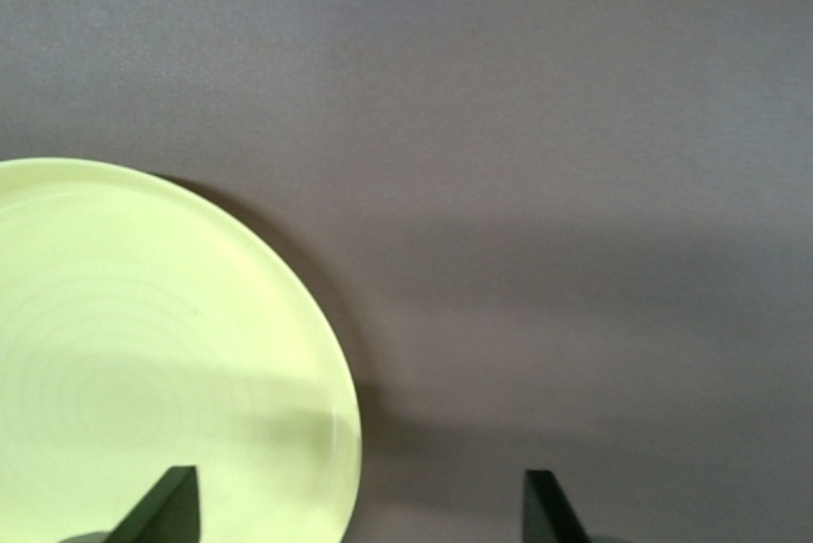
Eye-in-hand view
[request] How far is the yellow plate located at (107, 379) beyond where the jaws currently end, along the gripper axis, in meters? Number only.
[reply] 0.039
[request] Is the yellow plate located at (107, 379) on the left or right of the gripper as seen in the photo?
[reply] left
